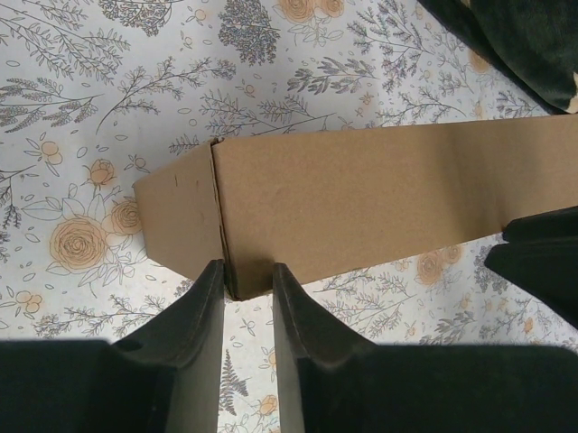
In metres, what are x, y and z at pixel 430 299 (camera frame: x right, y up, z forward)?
(0.161, -0.095, 0.458)

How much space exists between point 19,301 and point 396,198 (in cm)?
25.8

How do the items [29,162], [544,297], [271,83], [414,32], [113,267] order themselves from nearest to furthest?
[544,297]
[29,162]
[113,267]
[271,83]
[414,32]

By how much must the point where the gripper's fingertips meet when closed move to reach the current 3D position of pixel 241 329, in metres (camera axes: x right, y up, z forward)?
(-0.028, -0.080, 0.192)

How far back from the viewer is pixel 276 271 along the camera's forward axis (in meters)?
0.132

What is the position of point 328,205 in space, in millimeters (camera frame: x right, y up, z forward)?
(16, 5, 161)

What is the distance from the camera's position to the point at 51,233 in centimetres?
26.5

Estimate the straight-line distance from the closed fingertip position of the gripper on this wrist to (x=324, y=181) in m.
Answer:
0.046

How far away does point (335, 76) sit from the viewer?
1.275 ft

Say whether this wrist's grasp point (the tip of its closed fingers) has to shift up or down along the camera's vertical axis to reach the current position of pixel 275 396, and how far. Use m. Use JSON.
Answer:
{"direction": "down", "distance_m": 0.148}

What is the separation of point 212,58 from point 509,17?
1.118 ft

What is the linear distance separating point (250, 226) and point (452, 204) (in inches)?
4.26

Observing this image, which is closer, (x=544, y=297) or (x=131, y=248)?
(x=544, y=297)

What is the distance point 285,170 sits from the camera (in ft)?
0.498

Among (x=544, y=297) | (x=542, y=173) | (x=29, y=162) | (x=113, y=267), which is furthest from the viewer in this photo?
(x=113, y=267)

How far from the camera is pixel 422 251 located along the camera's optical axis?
0.613 ft

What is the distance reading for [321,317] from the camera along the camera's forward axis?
0.302 ft

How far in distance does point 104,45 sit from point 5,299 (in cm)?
19.8

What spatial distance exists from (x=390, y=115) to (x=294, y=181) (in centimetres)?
30.7

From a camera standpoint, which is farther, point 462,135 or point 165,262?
point 165,262

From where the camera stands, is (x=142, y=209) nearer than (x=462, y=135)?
No

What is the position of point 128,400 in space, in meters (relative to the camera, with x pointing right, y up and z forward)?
(-0.018, -0.021, 0.043)

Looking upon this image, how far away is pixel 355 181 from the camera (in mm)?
167

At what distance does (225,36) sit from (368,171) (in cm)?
22.7

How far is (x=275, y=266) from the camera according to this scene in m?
0.138

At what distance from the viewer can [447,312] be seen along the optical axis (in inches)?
18.63

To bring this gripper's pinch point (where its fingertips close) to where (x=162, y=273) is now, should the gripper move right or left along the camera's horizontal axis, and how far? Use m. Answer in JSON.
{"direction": "left", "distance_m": 0.088}
